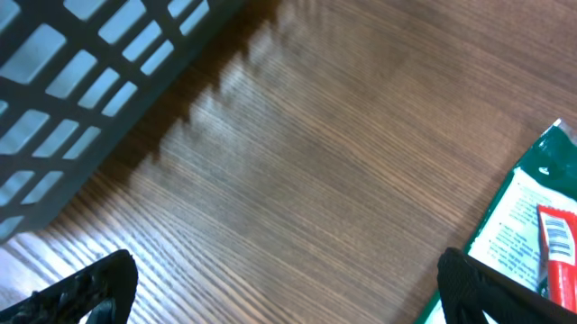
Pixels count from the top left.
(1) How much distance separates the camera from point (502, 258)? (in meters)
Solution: 0.203
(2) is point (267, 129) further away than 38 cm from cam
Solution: No
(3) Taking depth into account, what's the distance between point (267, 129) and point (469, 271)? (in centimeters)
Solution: 18.1
